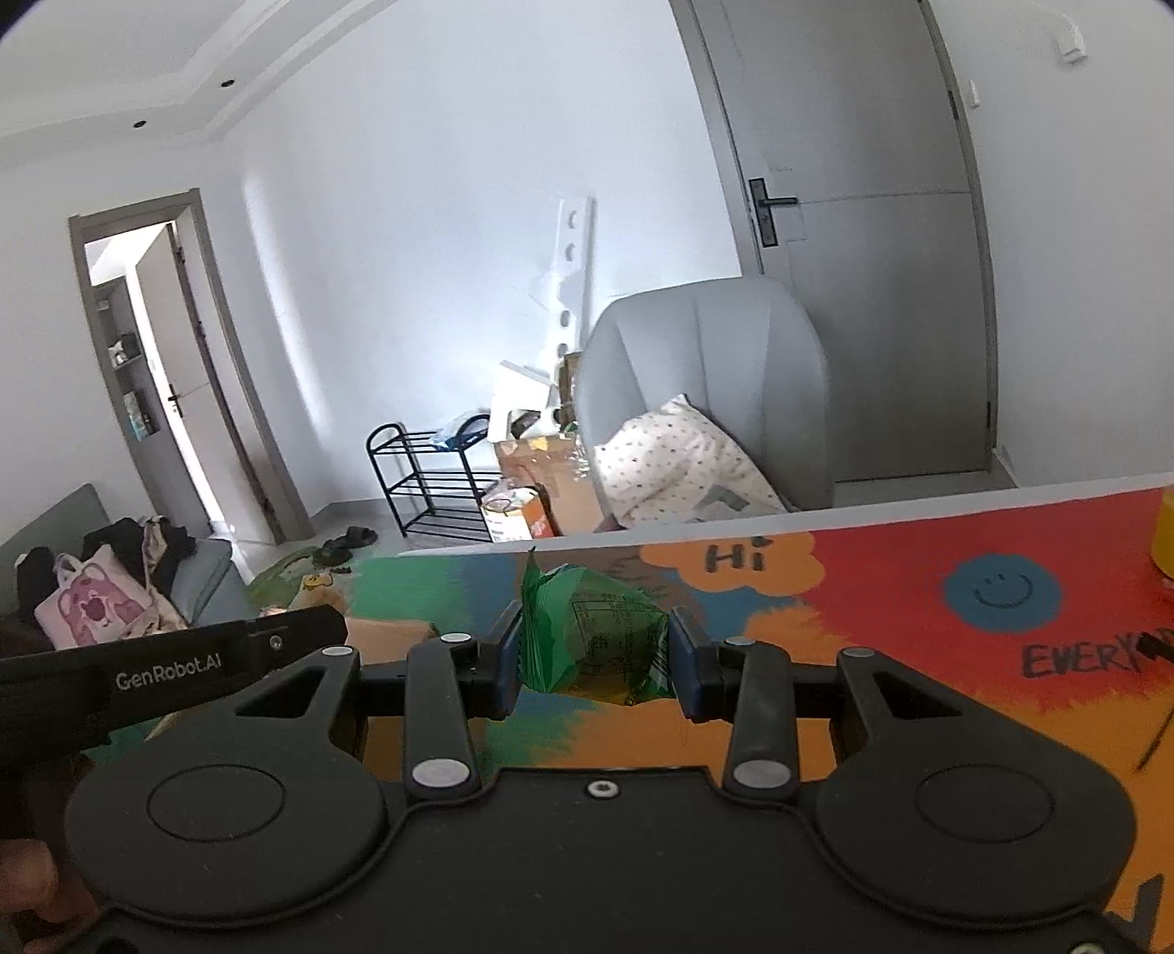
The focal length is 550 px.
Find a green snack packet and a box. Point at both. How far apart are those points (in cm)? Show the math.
Green snack packet: at (593, 634), depth ~ 12.7 cm
Box: at (515, 511), depth ~ 182.6 cm
Offset across the image ~ 29.9 cm
Depth offset = 182.6 - 12.7 = 169.9 cm
Straight-line distance = sqrt(offset across the image**2 + depth offset**2) = sqrt(29.9**2 + 169.9**2) = 172.5 cm
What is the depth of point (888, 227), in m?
1.475
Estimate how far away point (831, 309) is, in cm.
166.8
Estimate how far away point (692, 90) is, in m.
1.463
